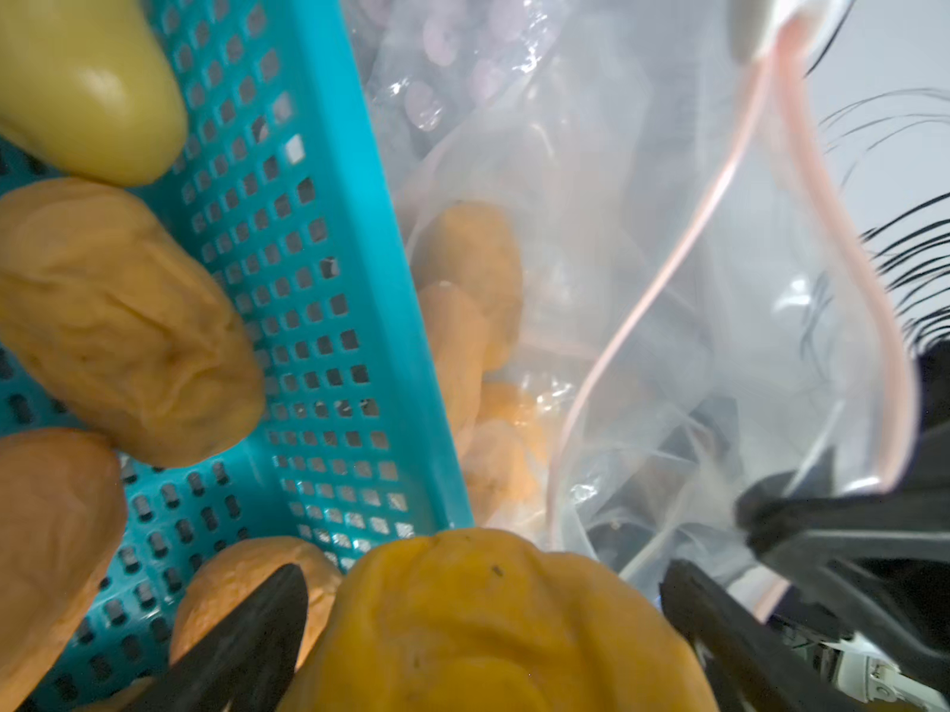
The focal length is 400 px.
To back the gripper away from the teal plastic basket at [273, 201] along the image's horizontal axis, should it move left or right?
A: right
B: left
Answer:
A
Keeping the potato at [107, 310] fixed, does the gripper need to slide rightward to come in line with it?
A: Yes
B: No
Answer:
B
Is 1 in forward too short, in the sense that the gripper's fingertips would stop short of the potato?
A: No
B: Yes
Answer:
B
